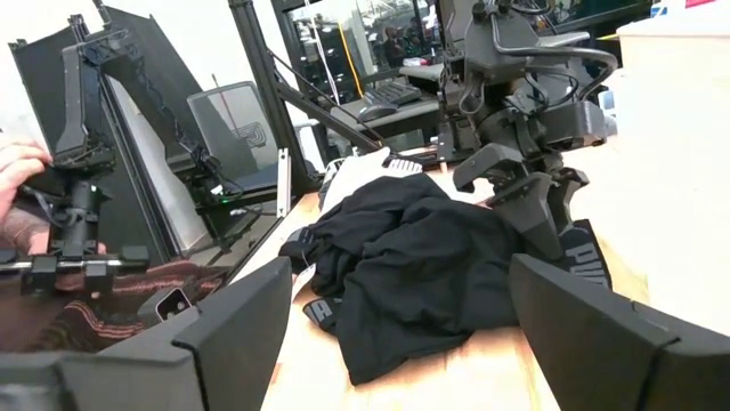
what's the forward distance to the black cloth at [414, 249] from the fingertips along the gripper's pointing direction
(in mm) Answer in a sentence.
Projected onto the approach axis, the distance from the fingertips to the black cloth at [414, 249] comes to 214 mm.
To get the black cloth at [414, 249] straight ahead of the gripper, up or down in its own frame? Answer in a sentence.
In the gripper frame, the vertical direction toward the black cloth at [414, 249] is down.
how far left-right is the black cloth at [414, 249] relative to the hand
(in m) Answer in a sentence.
The side offset from the fingertips to the black cloth at [414, 249] works out to 0.025 m to the right.
